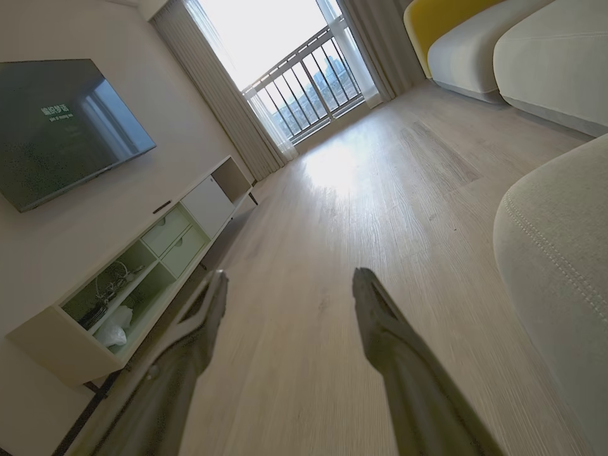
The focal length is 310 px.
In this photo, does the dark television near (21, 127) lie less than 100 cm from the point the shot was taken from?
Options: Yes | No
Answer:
No
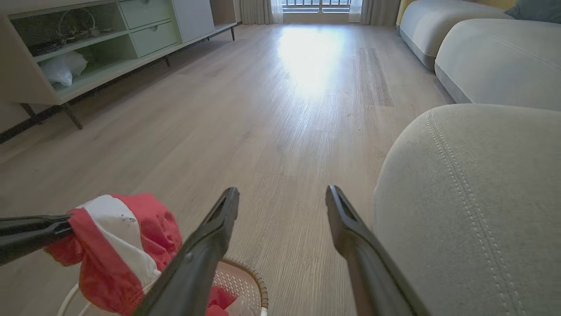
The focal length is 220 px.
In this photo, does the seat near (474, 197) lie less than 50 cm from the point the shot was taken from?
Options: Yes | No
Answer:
Yes
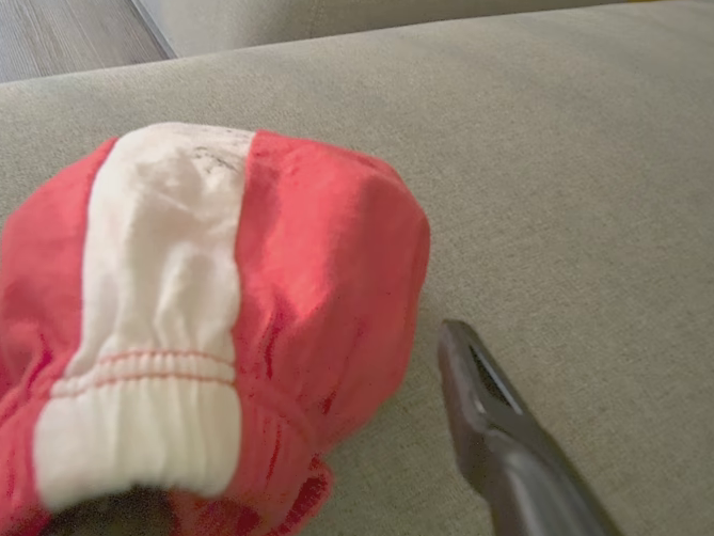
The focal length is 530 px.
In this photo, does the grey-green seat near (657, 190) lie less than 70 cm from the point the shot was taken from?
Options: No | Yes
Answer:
Yes
